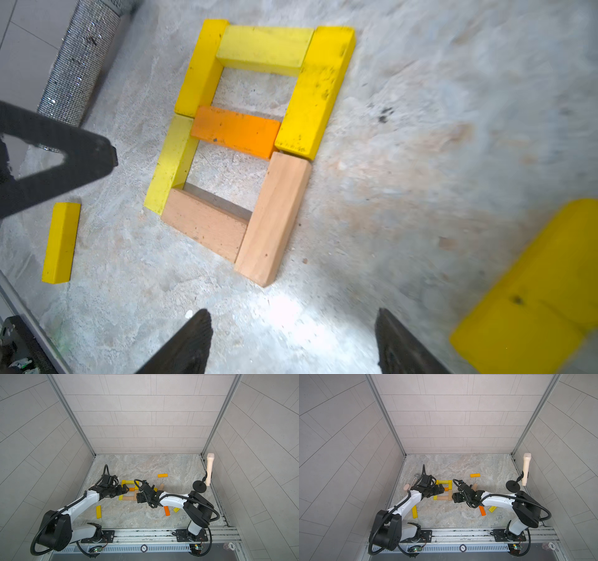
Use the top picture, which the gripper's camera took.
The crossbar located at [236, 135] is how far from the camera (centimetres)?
17.6 cm.
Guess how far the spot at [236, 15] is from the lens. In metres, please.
0.216 m.
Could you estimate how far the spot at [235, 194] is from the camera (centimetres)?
18.7 cm.
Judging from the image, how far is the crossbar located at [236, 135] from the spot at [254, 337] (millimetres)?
152 mm.
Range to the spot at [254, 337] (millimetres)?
162 mm.
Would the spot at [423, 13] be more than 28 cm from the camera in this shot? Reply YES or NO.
NO.
